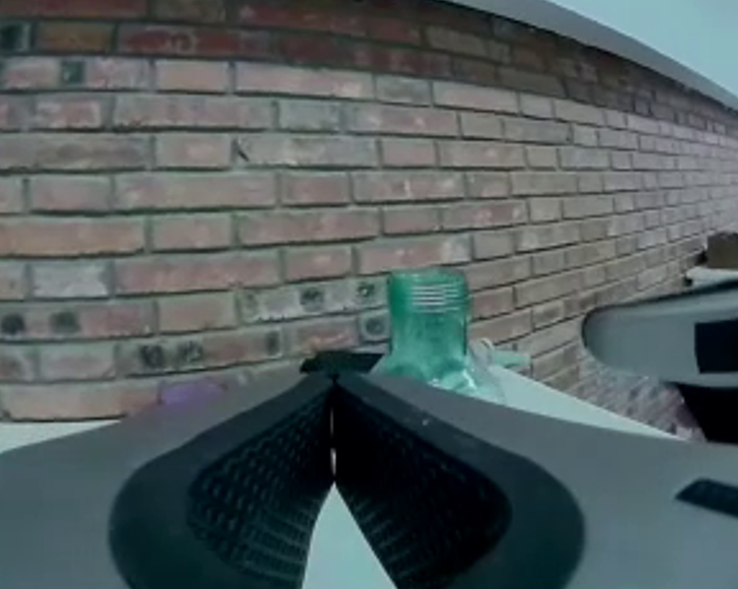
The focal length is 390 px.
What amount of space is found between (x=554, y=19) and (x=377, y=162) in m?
0.518

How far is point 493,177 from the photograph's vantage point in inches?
28.84

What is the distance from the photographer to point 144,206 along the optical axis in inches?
18.34

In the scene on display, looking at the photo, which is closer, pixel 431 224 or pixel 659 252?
pixel 431 224

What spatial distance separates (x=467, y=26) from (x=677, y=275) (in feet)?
3.793

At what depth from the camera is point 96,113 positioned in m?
0.408

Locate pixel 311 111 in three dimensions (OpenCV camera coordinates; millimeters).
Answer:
(-88, -282, 546)

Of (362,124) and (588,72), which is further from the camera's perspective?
(588,72)

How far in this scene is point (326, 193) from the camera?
1.908 ft

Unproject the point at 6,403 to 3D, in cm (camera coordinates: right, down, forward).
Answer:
(-49.6, 18.8, 42.6)

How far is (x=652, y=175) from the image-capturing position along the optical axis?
1.048 meters

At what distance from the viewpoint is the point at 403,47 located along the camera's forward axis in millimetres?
596

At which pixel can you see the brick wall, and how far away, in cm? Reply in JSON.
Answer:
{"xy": [24, 177], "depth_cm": 38.4}

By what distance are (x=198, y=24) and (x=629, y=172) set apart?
1146mm

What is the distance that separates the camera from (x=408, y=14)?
0.587m

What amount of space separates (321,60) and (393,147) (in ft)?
0.627

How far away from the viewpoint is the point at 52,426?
45.1 cm

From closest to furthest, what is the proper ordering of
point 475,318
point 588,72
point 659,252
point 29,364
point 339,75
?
point 29,364
point 339,75
point 475,318
point 588,72
point 659,252
